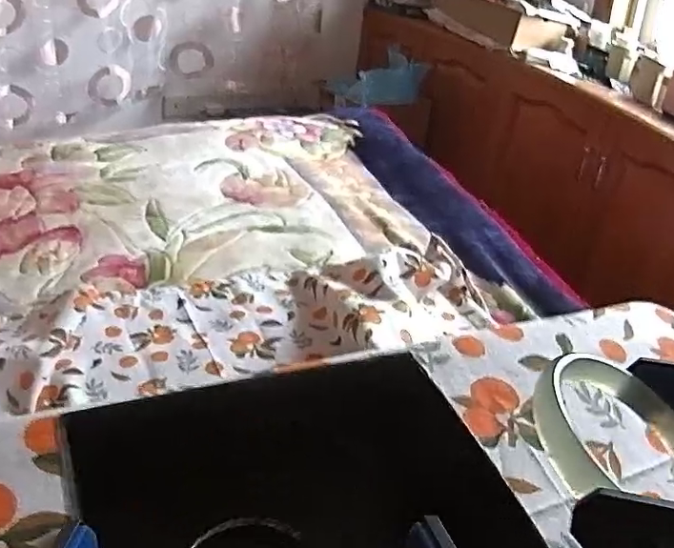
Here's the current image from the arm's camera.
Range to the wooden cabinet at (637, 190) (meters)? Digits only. 1.30
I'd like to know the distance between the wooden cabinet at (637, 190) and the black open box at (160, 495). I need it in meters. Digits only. 1.41
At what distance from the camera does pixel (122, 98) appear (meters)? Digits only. 1.87
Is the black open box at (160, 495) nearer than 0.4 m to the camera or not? Yes.
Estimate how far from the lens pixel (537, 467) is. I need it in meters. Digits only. 0.25
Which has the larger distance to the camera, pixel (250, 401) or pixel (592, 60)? pixel (592, 60)
